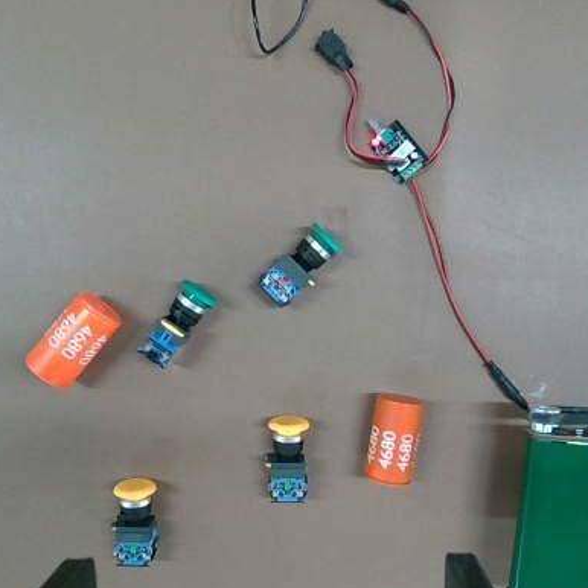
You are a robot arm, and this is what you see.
If the robot collected items in top-down order as shown in the photo, which of the yellow-capped button at (133, 489) or the printed orange cylinder at (89, 322) would be collected later?
the yellow-capped button

With the camera held level facing north, which way from centre lies the yellow-capped button at (133, 489), east or west?
west

Which side of the photo is the printed orange cylinder at (89, 322) not on, left or right?
right

